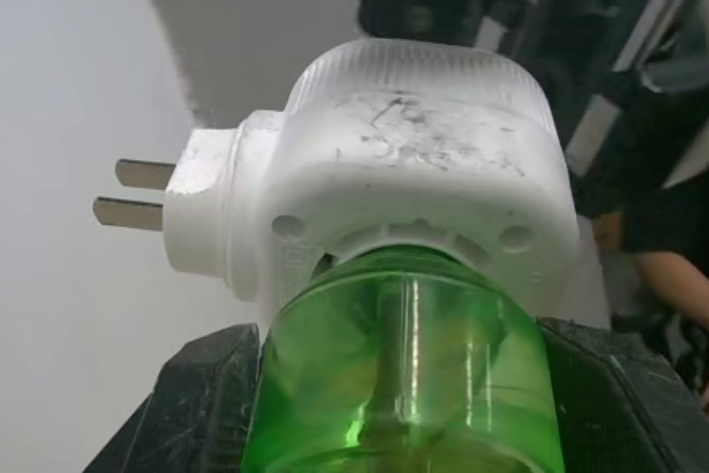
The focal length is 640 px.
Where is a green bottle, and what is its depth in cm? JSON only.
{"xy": [402, 446], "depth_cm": 7.0}
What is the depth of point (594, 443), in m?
0.074
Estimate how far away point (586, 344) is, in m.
0.079
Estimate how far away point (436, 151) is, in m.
0.090
